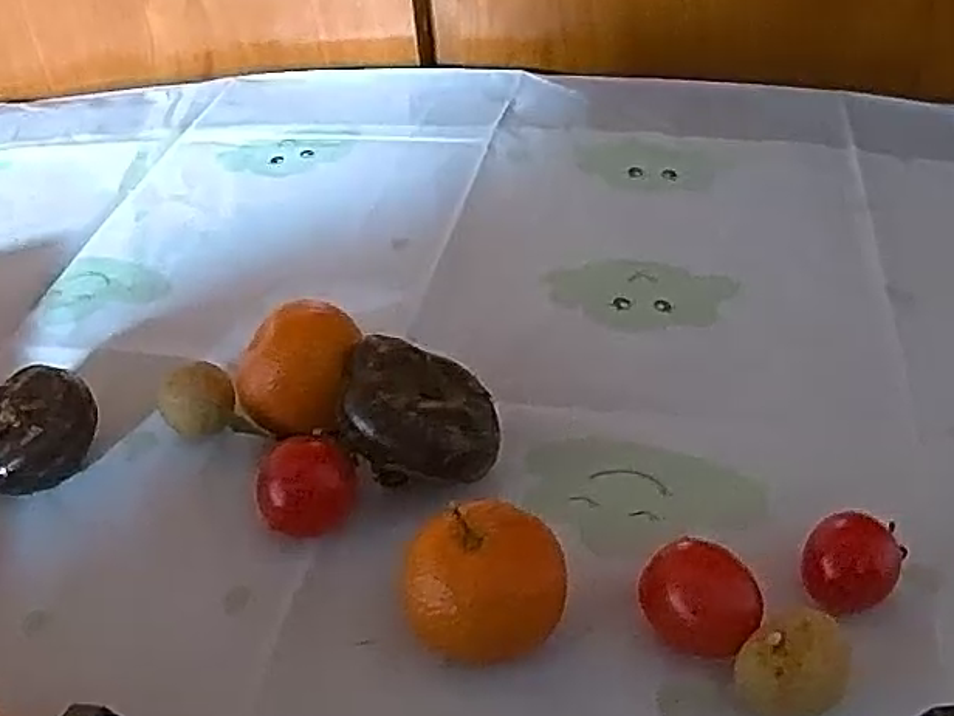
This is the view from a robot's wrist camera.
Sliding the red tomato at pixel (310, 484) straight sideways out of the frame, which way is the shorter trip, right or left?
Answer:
left
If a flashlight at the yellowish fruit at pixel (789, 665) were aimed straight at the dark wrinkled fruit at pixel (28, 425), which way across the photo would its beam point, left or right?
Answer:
left
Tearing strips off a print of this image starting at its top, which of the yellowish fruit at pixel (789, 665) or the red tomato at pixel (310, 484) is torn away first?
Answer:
the red tomato
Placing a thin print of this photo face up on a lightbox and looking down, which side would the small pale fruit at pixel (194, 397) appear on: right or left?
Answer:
left
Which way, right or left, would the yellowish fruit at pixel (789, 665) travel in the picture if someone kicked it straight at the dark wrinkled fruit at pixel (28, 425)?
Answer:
left
